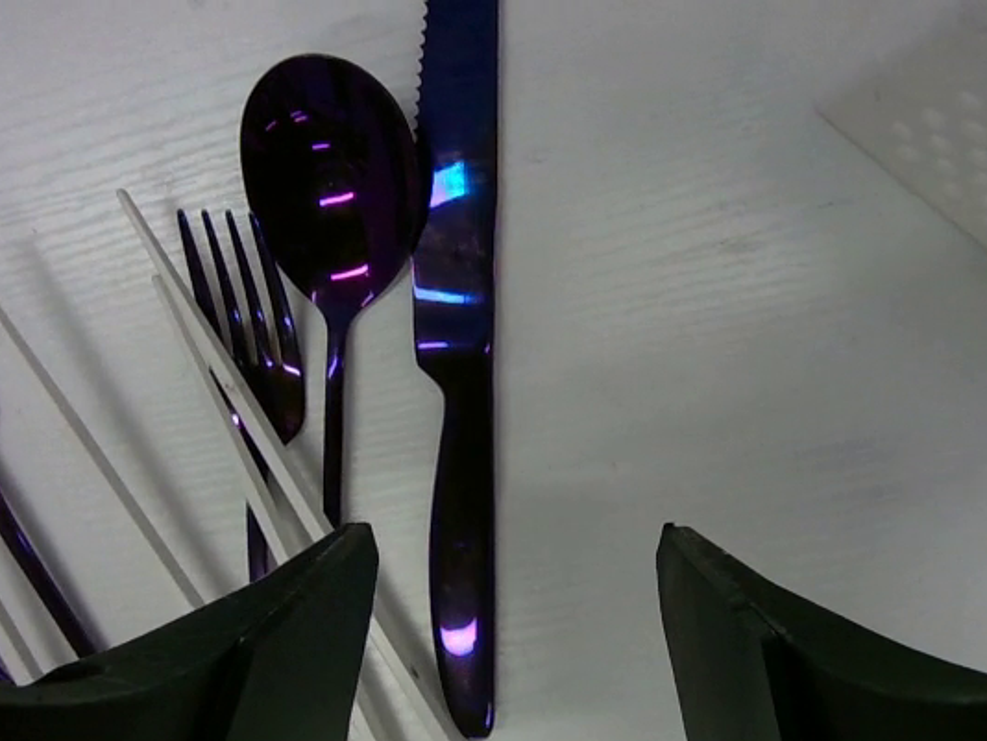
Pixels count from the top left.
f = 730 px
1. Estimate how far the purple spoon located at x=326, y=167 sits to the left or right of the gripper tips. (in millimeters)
left by 38
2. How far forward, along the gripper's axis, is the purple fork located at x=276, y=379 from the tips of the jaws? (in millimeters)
46
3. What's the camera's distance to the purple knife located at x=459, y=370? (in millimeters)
177
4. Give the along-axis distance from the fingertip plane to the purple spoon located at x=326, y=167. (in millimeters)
56
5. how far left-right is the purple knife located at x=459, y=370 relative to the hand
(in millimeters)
left by 13
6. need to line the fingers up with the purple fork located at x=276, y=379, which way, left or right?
left
